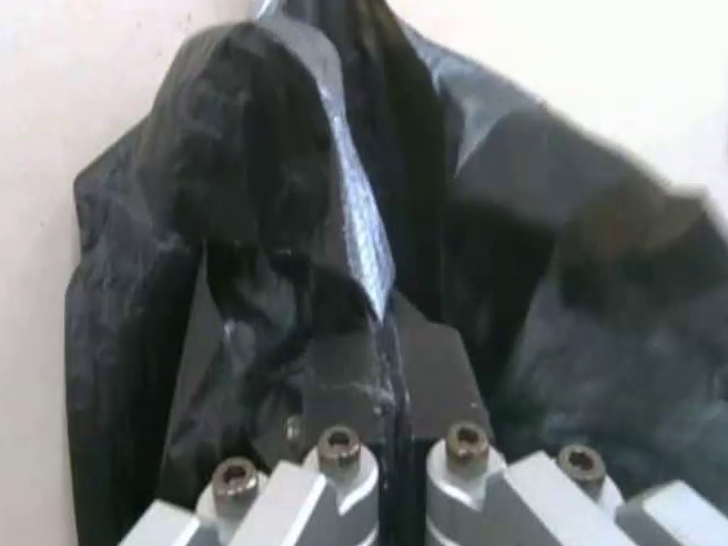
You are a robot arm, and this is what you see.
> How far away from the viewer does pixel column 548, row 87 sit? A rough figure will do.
17 inches.
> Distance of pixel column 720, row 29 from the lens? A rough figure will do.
20 inches.
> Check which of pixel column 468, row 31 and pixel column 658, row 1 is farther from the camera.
Pixel column 658, row 1.
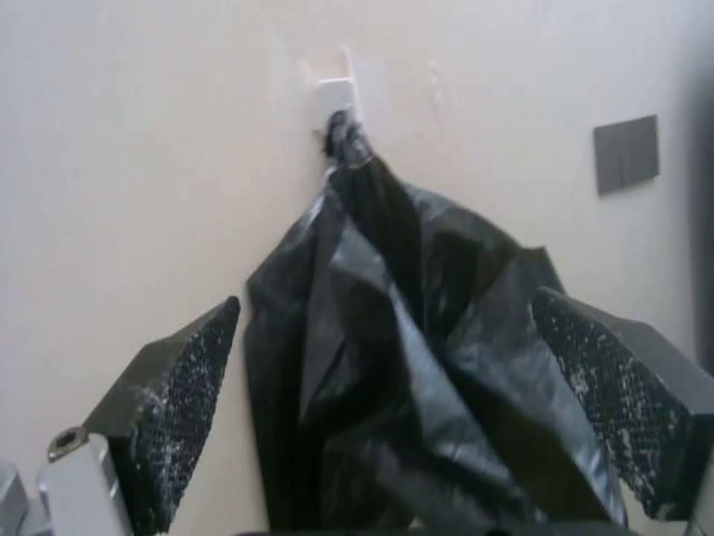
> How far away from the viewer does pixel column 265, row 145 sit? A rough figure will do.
14 inches.
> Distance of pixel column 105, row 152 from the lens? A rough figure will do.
12 inches.
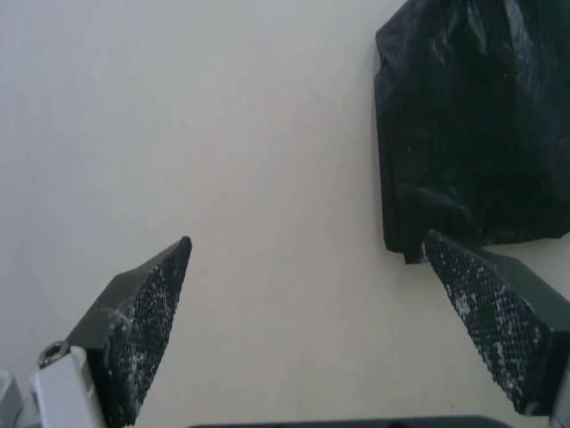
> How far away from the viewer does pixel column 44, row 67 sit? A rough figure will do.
19 inches.
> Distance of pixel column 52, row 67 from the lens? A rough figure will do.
19 inches.
